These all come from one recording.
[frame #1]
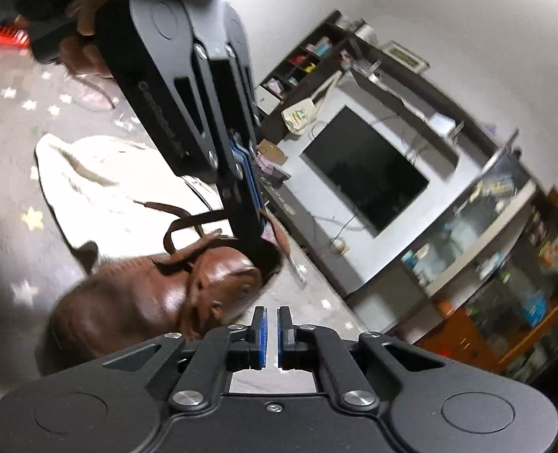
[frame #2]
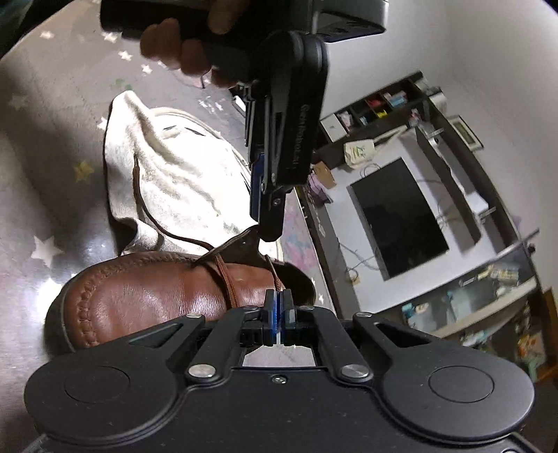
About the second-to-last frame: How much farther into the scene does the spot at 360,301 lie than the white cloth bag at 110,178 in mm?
about 1988 millimeters
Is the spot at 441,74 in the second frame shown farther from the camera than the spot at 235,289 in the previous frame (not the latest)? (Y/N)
Y
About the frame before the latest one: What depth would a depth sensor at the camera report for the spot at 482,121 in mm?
about 1739 millimeters
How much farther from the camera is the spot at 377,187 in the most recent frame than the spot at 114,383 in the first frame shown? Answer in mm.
2373 millimeters
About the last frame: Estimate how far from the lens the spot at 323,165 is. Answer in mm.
about 2563 millimeters
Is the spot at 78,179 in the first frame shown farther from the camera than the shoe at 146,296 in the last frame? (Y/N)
Y
